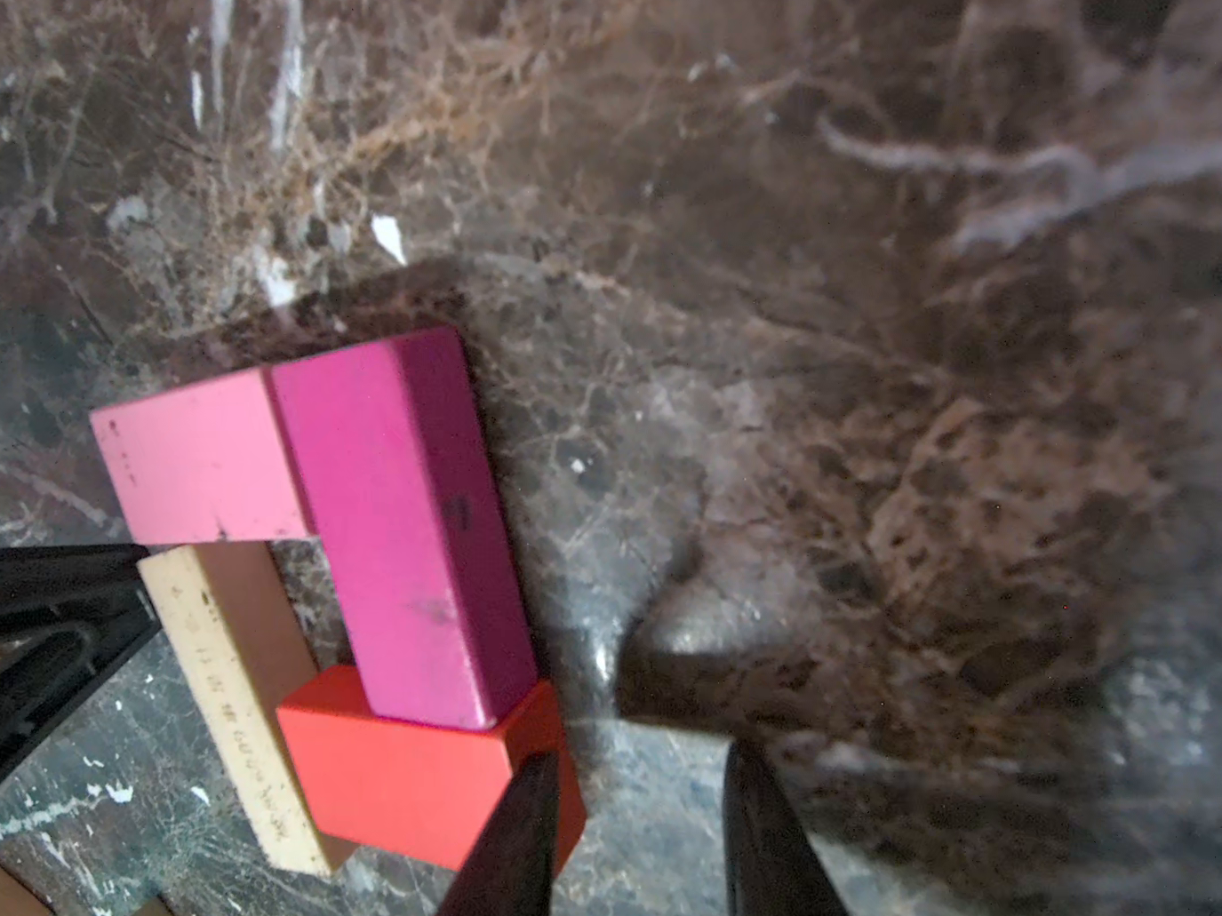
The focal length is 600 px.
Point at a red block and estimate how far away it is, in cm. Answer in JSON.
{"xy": [403, 784], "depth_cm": 10.9}
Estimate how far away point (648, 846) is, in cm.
10.9
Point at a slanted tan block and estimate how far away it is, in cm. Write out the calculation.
Position in the image: (224, 610)
Endpoints: (198, 544), (332, 872)
Span in pixels = sqrt((332 - 198)**2 + (872 - 544)**2) = 354 px
True span ~ 7.4 cm
Distance = focal length * true span / span in pixels = 600 * 7.4 / 354 = 12.5 cm
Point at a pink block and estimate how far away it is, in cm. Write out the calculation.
Position in the image: (379, 407)
Endpoints: (362, 345), (455, 726)
Span in pixels = sqrt((455 - 362)**2 + (726 - 345)**2) = 392 px
True span ~ 5.9 cm
Distance = focal length * true span / span in pixels = 600 * 5.9 / 392 = 9.0 cm
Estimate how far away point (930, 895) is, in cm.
8.7
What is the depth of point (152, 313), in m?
0.132
